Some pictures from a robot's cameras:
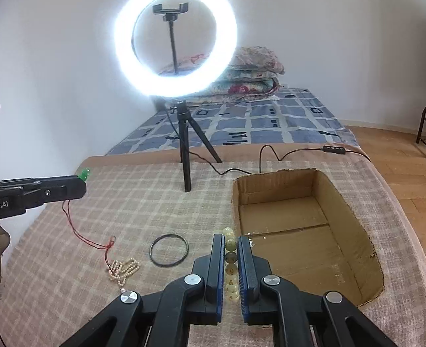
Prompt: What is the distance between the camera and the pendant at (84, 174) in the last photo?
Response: 15.9 centimeters

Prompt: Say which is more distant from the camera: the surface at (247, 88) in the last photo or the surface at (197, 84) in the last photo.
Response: the surface at (247, 88) in the last photo

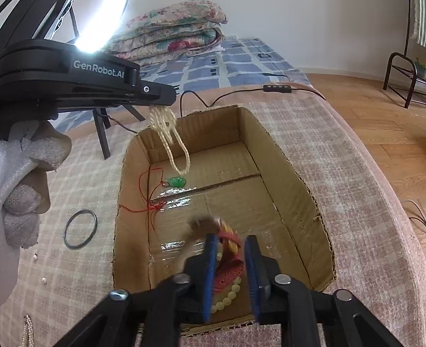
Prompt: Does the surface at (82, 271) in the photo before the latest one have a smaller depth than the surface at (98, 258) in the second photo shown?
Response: nope

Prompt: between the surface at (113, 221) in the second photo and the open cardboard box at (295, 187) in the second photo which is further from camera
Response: the surface at (113, 221) in the second photo

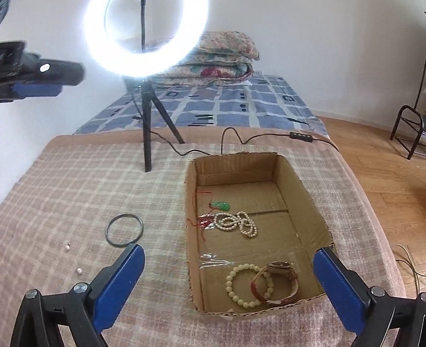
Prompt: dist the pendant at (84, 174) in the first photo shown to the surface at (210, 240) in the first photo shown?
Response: 23.5 centimeters

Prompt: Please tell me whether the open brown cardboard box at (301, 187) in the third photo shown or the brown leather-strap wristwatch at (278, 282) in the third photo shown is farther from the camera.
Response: the open brown cardboard box

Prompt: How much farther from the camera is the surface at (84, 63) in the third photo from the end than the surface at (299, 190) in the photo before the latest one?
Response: 44.9 centimeters

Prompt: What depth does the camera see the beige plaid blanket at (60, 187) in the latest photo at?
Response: 40.4 centimeters

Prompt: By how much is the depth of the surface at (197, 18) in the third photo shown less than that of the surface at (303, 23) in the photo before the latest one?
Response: 83.1 centimeters

